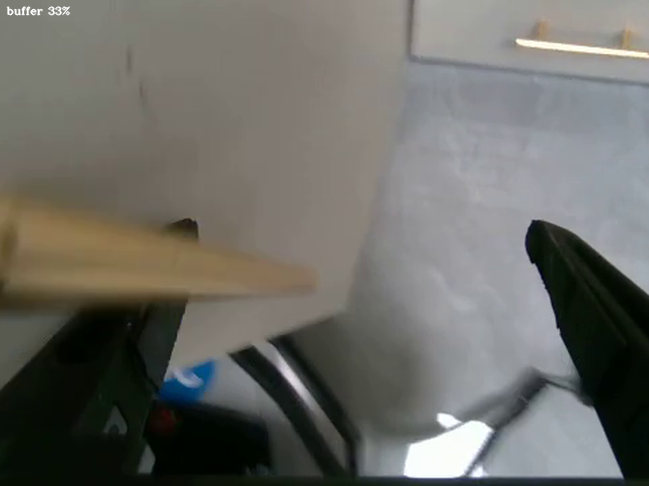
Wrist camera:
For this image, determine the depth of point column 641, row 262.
68 cm.
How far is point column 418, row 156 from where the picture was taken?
75 cm.
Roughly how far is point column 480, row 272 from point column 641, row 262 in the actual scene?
25 cm.
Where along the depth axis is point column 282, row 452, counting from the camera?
52 cm.
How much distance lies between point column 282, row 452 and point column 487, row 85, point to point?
65 cm.
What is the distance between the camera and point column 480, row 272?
71 cm.
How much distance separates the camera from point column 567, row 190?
70 cm.
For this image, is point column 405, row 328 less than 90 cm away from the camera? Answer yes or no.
Yes.
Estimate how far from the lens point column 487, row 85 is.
74 cm.
